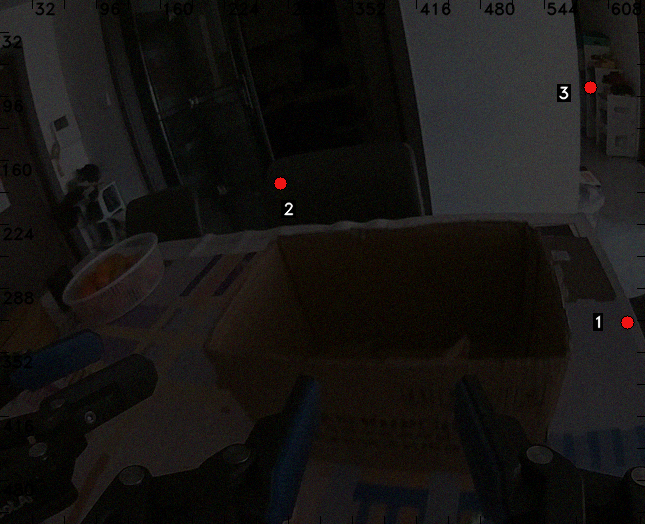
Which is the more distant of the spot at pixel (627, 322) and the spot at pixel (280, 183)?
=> spot at pixel (280, 183)
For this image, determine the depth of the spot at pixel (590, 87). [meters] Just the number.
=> 2.637
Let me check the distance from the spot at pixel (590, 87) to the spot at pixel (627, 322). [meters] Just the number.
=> 3.734
